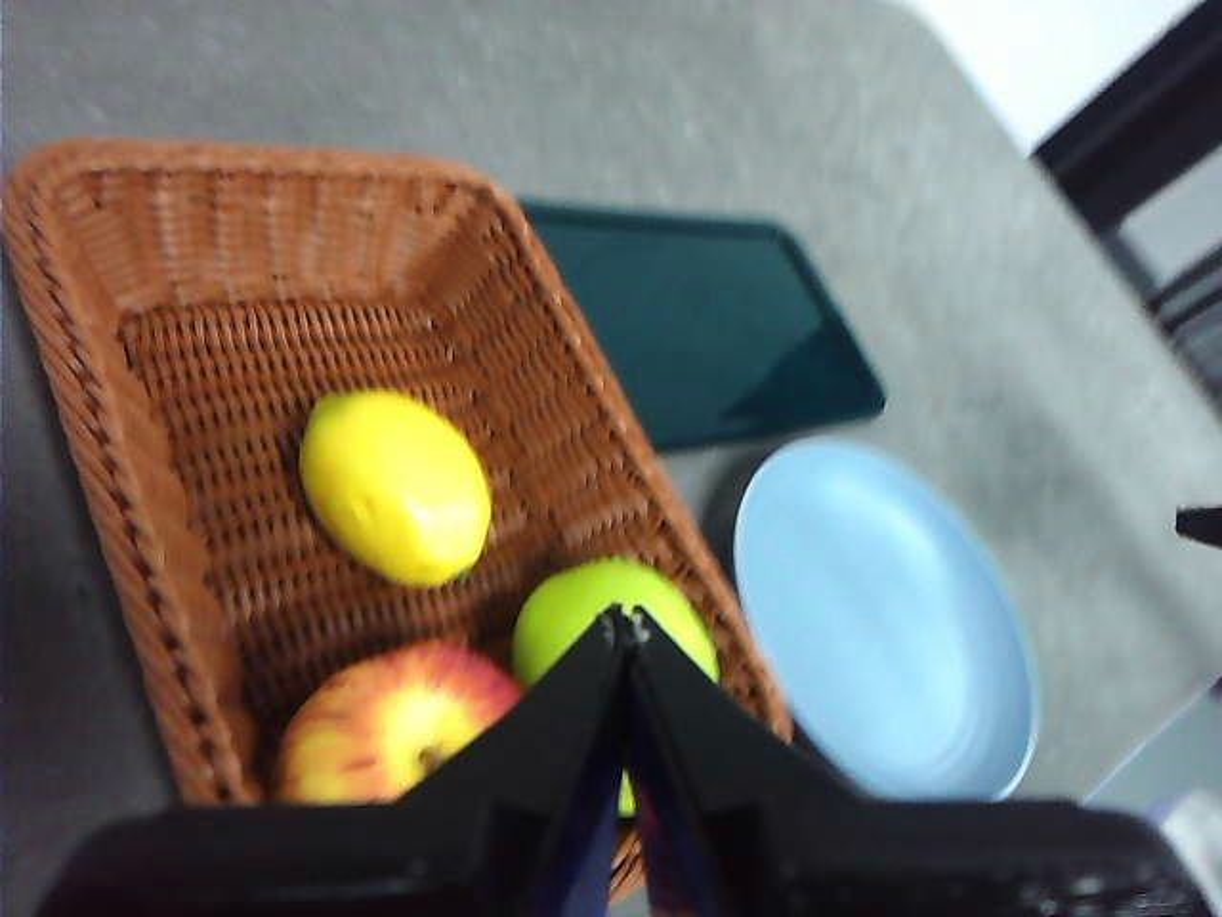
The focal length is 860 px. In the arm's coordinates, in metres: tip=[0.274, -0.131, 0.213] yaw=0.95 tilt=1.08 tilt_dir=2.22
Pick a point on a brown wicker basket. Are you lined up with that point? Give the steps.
Brown wicker basket: at (212, 251)
Where the gripper would land if lowered vertically: (319, 885)
Error right in the image ~ -0.092 m
Error up in the image ~ 0.212 m
Image right, in the arm's axes = (cos(yaw), sin(yaw)) = (cos(0.95), sin(0.95)) = (0.582, 0.813)
Image up, in the arm's axes = (-sin(yaw), cos(yaw)) = (-0.813, 0.582)
Move = error right * image right + error up * image up = -0.092 * (0.582, 0.813) + 0.212 * (-0.813, 0.582) = (-0.226, 0.049) m
Goal = tip + move = (0.274, -0.131) + (-0.226, 0.049) = (0.048, -0.082) m
Length of the move = sqrt((-0.226)**2 + 0.049**2) = 0.231 m
Lined up (within 0.02 m)? 0.231 >= 0.02, so no
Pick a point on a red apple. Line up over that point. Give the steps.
Red apple: at (392, 717)
Where the gripper would land if lowered vertically: (319, 885)
Error right in the image ~ -0.004 m
Error up in the image ~ 0.028 m
Image right, in the arm's axes = (cos(yaw), sin(yaw)) = (cos(0.95), sin(0.95)) = (0.582, 0.813)
Image up, in the arm's axes = (-sin(yaw), cos(yaw)) = (-0.813, 0.582)
Move = error right * image right + error up * image up = -0.004 * (0.582, 0.813) + 0.028 * (-0.813, 0.582) = (-0.025, 0.013) m
Goal = tip + move = (0.274, -0.131) + (-0.025, 0.013) = (0.249, -0.118) m
Length of the move = sqrt((-0.025)**2 + 0.013**2) = 0.028 m
Lined up before moving (within 0.02 m)? 0.028 >= 0.02, so no
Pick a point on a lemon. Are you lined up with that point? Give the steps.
Lemon: at (396, 484)
Where the gripper would land if lowered vertically: (319, 885)
Error right in the image ~ -0.013 m (as if seen from straight overhead; perspective puts the point's pixel right of the landing spot)
Error up in the image ~ 0.109 m
Image right, in the arm's axes = (cos(yaw), sin(yaw)) = (cos(0.95), sin(0.95)) = (0.582, 0.813)
Image up, in the arm's axes = (-sin(yaw), cos(yaw)) = (-0.813, 0.582)
Move = error right * image right + error up * image up = -0.013 * (0.582, 0.813) + 0.109 * (-0.813, 0.582) = (-0.096, 0.053) m
Goal = tip + move = (0.274, -0.131) + (-0.096, 0.053) = (0.178, -0.078) m
Length of the move = sqrt((-0.096)**2 + 0.053**2) = 0.110 m
Lined up (within 0.02 m)? 0.110 >= 0.02, so no
